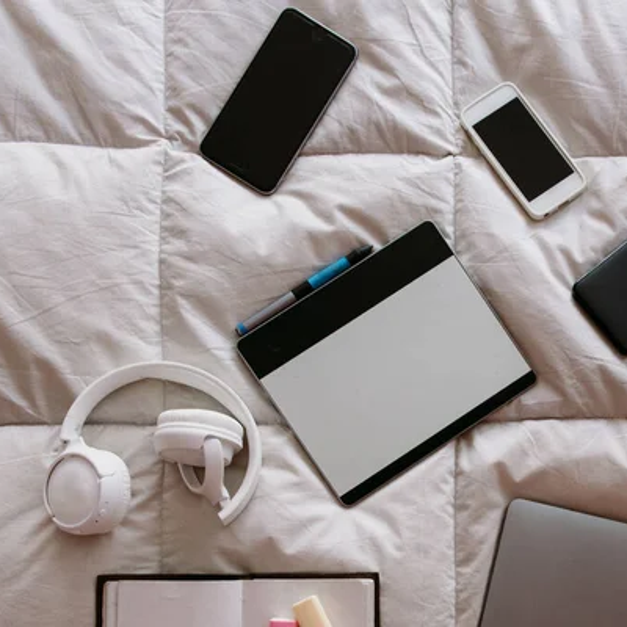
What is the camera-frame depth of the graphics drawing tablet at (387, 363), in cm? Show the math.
Opposite edges: (291, 431), (487, 300)
Real size across the line of sight ≈ 22.9 cm
Size in pixels = √((487 - 291)² + (431 - 300)²) = 236 px
Focal length ≈ 890 px
Depth = focal length · real size / size in pixels = 890 · 22.9 / 236 = 86.4 cm
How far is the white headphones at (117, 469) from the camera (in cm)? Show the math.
Opposite edges: (49, 465), (262, 463)
Real size across the line of sight ≈ 19.2 cm
Size in pixels = √((262 - 49)² + (465 - 463)²) = 213 px
Depth = focal length · real size / size in pixels = 890 · 19.2 / 213 = 80.2 cm
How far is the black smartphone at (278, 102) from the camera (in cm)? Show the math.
Opposite edges: (326, 26), (231, 177)
Real size across the line of sight ≈ 18.0 cm
Size in pixels = √((326 - 231)² + (177 - 26)²) = 178 px
Depth = focal length · real size / size in pixels = 890 · 18.0 / 178 = 90.0 cm
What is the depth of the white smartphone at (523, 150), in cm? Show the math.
Opposite edges: (481, 95), (563, 205)
Real size across the line of sight ≈ 13.9 cm
Size in pixels = √((563 - 481)² + (205 - 95)²) = 137 px
Depth = focal length · real size / size in pixels = 890 · 13.9 / 137 = 90.3 cm
